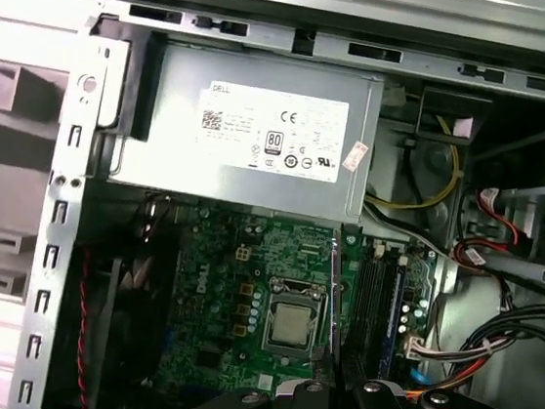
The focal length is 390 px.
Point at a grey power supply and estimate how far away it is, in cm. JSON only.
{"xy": [235, 132], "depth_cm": 20.2}
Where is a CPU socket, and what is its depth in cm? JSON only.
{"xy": [291, 325], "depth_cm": 33.6}
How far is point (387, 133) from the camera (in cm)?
35.5
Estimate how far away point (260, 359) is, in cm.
34.1
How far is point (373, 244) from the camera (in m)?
0.336
